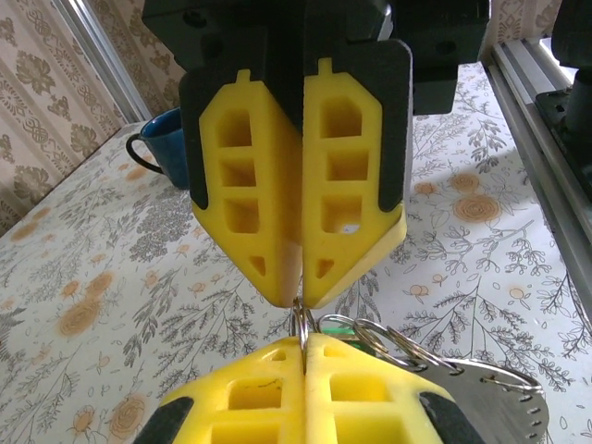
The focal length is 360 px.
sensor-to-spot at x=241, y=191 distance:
3.9 in
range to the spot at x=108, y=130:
29.9 in
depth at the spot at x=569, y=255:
10.6 in
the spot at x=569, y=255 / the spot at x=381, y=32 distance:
10.6 in
